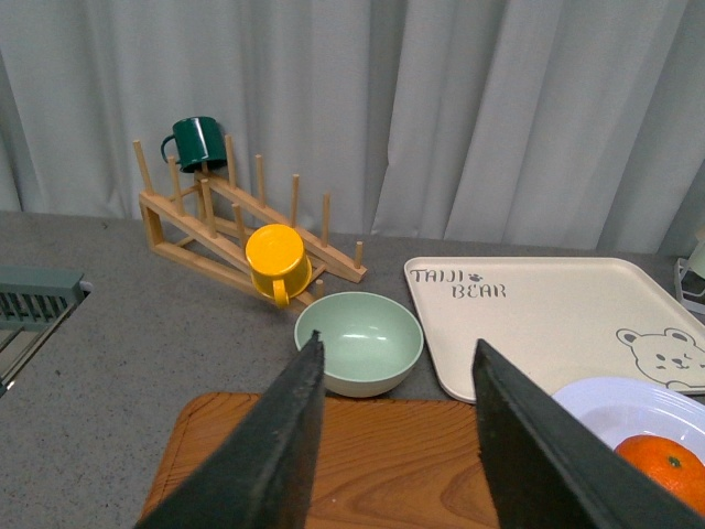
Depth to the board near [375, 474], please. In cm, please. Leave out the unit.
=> 37.6
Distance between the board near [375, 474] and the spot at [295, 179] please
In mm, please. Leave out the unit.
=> 392
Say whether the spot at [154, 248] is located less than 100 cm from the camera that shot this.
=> Yes
